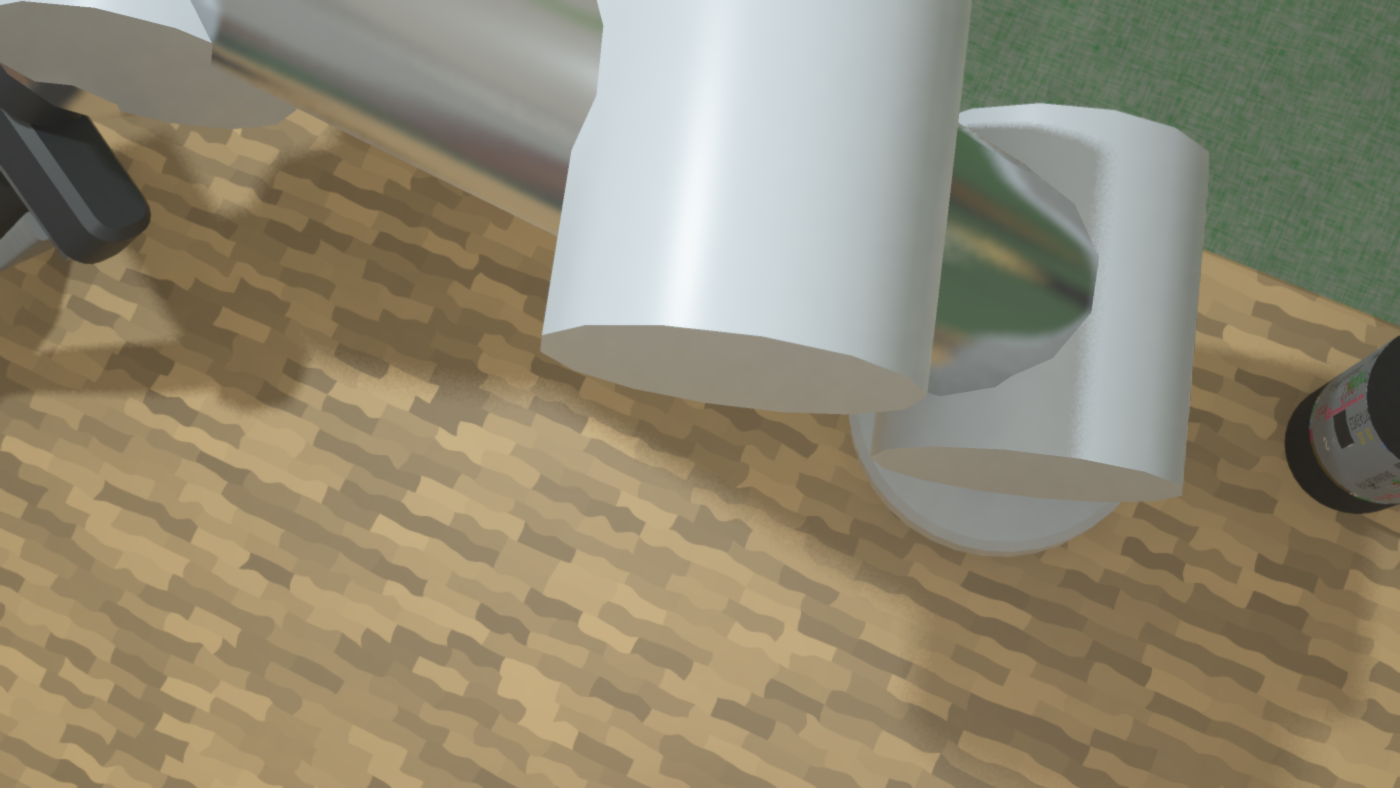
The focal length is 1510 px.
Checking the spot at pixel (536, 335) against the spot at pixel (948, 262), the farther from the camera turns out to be the spot at pixel (536, 335).
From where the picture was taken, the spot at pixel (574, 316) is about 37.0 centimeters away.
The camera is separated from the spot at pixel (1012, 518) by 65.3 centimeters.
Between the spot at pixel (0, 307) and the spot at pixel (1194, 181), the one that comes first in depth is the spot at pixel (1194, 181).
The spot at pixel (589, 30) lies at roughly 39.3 centimeters from the camera.
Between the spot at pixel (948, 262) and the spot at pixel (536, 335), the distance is 34.8 centimeters.
